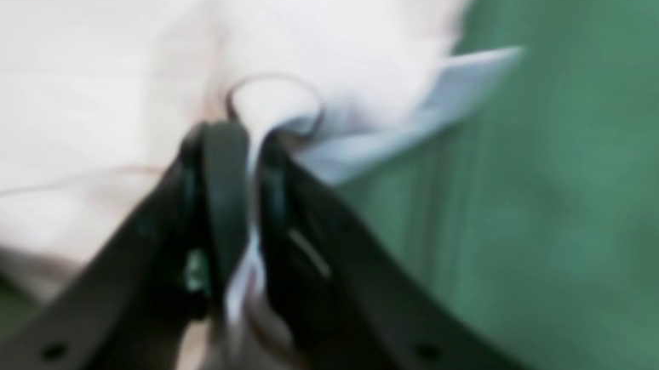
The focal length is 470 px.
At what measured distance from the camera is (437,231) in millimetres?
180

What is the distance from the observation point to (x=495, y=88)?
187 mm

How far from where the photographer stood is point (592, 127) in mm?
183

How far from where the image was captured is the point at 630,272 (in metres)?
0.174

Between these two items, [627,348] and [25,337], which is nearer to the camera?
[25,337]

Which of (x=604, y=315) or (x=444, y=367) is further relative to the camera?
(x=604, y=315)

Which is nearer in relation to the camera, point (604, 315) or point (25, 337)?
point (25, 337)

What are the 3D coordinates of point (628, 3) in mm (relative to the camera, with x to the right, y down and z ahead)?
(106, -66, 191)

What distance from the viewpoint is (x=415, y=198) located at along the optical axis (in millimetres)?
182

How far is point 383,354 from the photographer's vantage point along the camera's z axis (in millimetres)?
62

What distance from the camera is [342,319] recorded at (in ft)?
0.238

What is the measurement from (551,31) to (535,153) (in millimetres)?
47

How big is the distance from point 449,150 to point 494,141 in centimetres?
1.6

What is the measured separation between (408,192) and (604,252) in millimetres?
66

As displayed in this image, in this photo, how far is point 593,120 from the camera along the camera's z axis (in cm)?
18.4

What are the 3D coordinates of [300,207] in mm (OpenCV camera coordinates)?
(-6, 4, 91)

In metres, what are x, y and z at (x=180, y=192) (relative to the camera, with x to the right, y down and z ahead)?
(-0.030, 0.002, 0.091)

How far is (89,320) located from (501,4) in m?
0.186

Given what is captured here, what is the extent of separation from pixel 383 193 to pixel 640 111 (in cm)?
9.2

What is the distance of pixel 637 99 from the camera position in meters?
0.185

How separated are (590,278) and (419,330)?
5.22 inches
